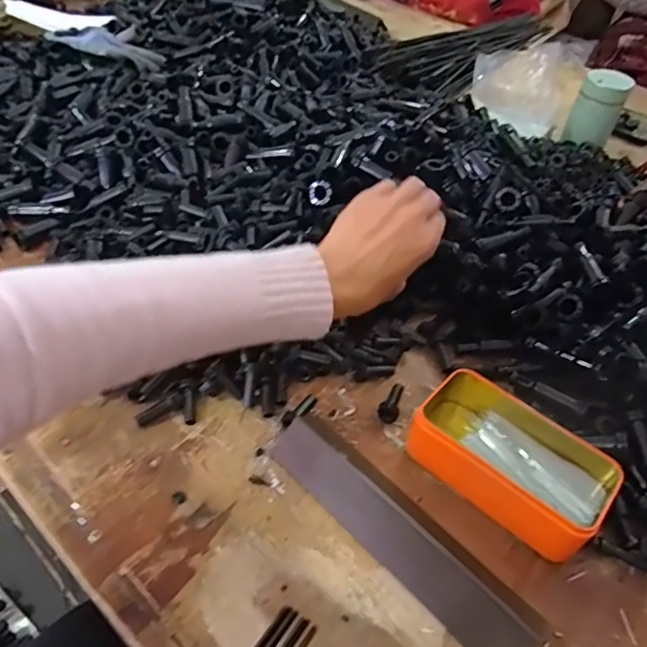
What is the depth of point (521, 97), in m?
0.74
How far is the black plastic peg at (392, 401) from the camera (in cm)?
47.9
